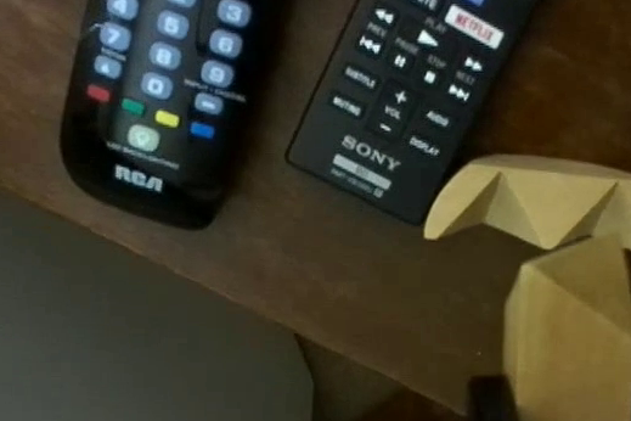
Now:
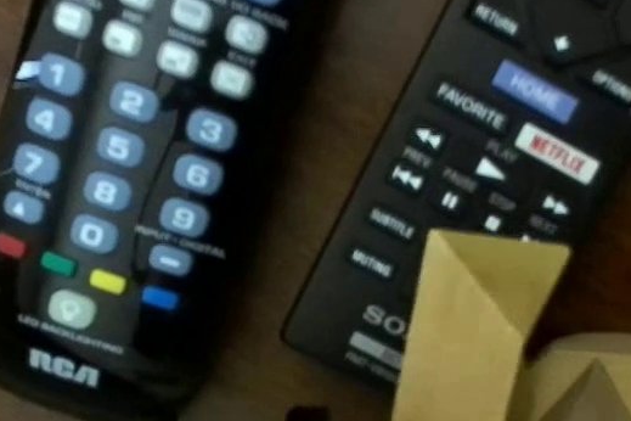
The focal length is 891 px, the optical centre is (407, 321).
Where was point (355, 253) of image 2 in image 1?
[335, 99]
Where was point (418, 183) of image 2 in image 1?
[378, 48]
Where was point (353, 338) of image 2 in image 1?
[335, 159]
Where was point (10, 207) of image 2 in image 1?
[98, 67]
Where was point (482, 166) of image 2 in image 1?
[421, 36]
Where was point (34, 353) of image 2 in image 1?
[118, 168]
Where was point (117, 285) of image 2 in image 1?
[173, 121]
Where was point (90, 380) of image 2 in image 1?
[157, 187]
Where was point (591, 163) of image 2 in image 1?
[498, 34]
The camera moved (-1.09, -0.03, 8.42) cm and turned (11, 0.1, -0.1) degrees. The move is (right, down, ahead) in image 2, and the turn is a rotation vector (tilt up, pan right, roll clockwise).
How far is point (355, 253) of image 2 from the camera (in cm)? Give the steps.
Same point in image 1: (335, 99)
Lens distortion: small
With the camera's turn undone = (335, 99) rotated by (-11, -0.1, 0.1) degrees = (336, 274)
Disparity in y = 274 - 253 = 21 px
Pixels from centre = 274 - 321 = -47 px
Depth = (focal length · move down - pixels from centre · move ahead) / disparity = (891 · (-0.03) - (-47) · 8.42) / 21 = (-26.73 - (-395.74)) / 21 = 369.01 / 21 = 17.6 cm
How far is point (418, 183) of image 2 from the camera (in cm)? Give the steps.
Same point in image 1: (378, 48)
Lens distortion: small
With the camera's turn undone = (378, 48) rotated by (-11, -0.1, 0.1) degrees = (378, 227)
Disparity in y = 227 - 183 = 44 px
Pixels from centre = 227 - 321 = -94 px
Depth = (focal length · move down - pixels from centre · move ahead) / disparity = (891 · (-0.03) - (-94) · 8.42) / 44 = (-26.73 - (-791.48)) / 44 = 764.75 / 44 = 17.4 cm
